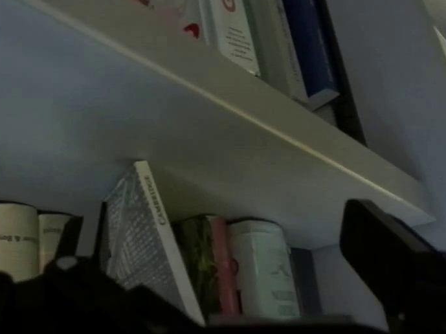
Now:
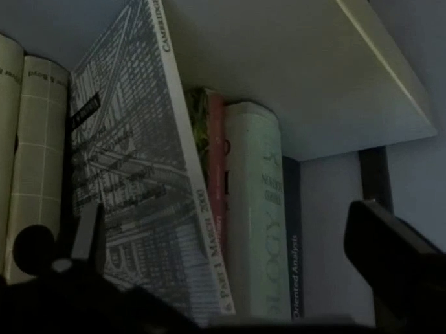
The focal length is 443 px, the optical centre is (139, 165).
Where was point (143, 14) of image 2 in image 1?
[138, 190]
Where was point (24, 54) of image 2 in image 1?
[38, 214]
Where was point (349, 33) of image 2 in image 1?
[328, 169]
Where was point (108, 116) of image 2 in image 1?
[119, 267]
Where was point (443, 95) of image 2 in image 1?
[435, 179]
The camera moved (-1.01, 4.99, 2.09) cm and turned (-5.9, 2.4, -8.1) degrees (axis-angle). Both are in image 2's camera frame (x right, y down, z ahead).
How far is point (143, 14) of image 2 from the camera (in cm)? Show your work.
In image 1: (138, 190)
Lens distortion: small
With the camera's turn undone = (138, 190) rotated by (5.9, -2.4, 8.1) degrees = (119, 143)
Parallax in y = 143 − 14 = 129 px
Pixels from centre = 143 − 165 = -22 px
Depth = (focal length × move down − pixels from centre × move ahead) ÷ parallax = (443 × 4.99 − (-22) × 2.09) ÷ 129 = (2210.57 − (-45.98)) ÷ 129 = 2256.55 ÷ 129 = 17.5 cm
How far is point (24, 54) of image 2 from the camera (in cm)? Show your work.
In image 1: (38, 214)
Lens distortion: small
With the camera's turn undone = (38, 214) rotated by (5.9, -2.4, 8.1) degrees = (16, 153)
Parallax in y = 153 − 54 = 99 px
Pixels from centre = 153 − 165 = -12 px
Depth = (focal length × move down − pixels from centre × move ahead) ÷ parallax = (443 × 4.99 − (-12) × 2.09) ÷ 99 = (2210.57 − (-25.08)) ÷ 99 = 2235.65 ÷ 99 = 22.6 cm
